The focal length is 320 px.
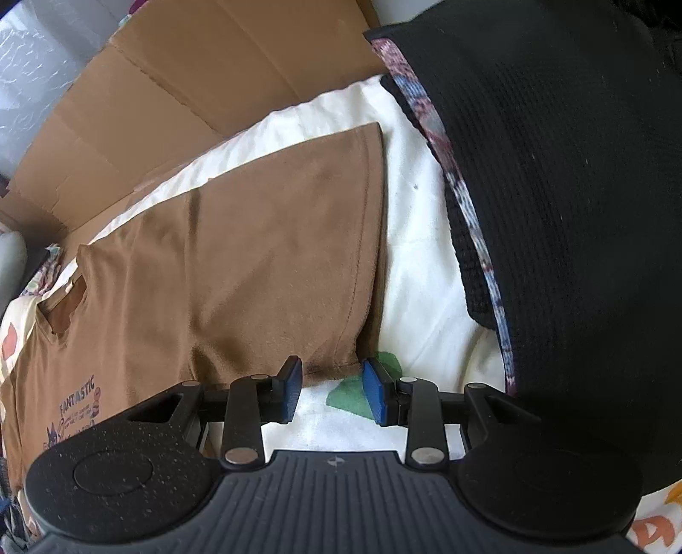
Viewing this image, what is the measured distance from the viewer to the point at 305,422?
0.174 meters

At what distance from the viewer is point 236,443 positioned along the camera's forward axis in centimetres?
6.2

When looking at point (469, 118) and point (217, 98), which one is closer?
point (469, 118)

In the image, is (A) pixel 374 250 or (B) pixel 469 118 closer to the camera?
(B) pixel 469 118

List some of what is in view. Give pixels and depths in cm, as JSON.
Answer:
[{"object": "brown T-shirt", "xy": [239, 264], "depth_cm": 23.8}, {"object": "white printed sheet", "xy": [422, 273], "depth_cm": 17.6}, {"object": "black knitted garment", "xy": [567, 205], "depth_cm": 8.0}]

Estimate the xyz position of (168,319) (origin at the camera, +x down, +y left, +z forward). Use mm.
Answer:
(28, 146, 243)

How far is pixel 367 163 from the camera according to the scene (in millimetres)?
226

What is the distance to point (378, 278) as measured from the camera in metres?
0.188

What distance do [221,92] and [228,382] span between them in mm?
315

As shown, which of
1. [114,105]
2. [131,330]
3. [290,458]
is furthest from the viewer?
[114,105]

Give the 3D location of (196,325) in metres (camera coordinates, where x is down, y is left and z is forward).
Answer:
(0.030, 0.109, 0.227)

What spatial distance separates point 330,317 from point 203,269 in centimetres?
13.1

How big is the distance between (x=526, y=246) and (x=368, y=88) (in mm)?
254

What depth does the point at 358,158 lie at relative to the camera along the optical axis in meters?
0.230

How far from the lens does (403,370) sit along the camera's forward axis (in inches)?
6.38

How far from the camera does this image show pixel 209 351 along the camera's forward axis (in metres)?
0.210

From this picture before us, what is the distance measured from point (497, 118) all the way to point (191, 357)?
23.1 cm

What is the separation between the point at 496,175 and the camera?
8.8cm
